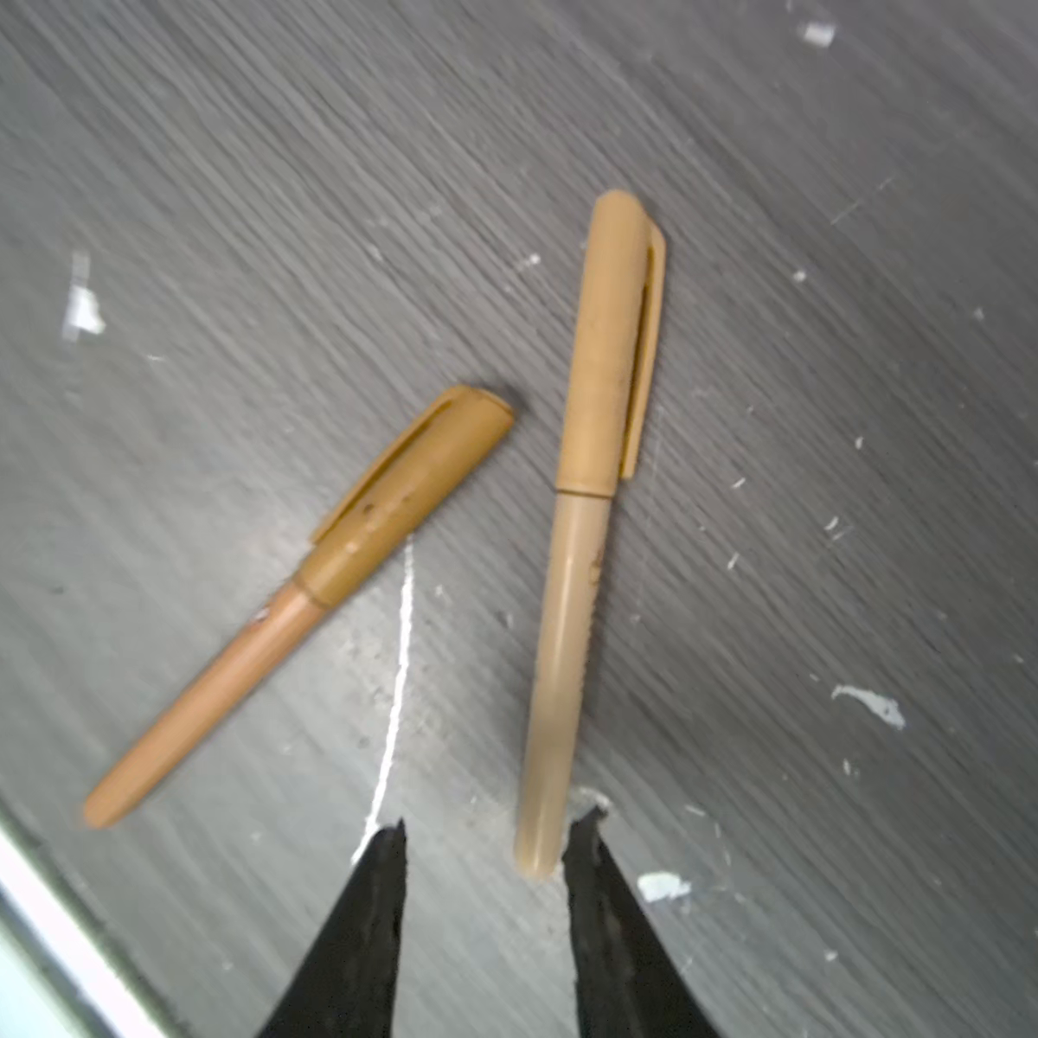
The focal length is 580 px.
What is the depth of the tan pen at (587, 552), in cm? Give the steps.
Physical size ~ 13.7 cm
Edges: (545, 876), (634, 198)
Apparent size = sqrt((634 - 545)**2 + (876 - 198)**2) = 684 px
Distance = focal length * physical size / apparent size = 580 * 13.7 / 684 = 11.6 cm
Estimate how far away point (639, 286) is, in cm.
12.1
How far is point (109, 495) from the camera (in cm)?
14.7
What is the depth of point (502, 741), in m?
0.137
